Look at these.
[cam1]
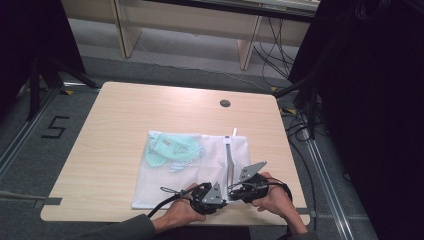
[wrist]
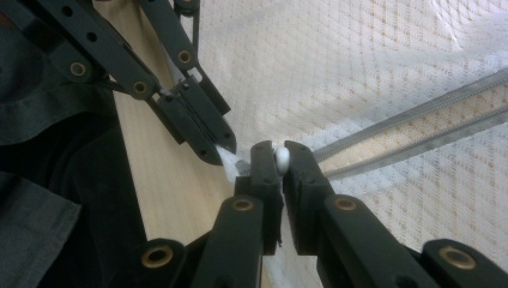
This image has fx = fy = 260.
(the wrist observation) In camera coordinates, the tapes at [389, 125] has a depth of 5.4 inches.
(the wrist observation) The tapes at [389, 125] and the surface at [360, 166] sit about 1.1 inches from each other.
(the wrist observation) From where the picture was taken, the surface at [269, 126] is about 5.8 inches away.
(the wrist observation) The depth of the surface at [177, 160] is 5.9 inches.
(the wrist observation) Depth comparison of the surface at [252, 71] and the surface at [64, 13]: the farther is the surface at [252, 71].
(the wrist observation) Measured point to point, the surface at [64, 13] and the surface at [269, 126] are 4.0 inches apart.
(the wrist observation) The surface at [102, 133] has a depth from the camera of 8.6 inches.
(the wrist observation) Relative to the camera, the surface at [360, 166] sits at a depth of 5.3 inches.
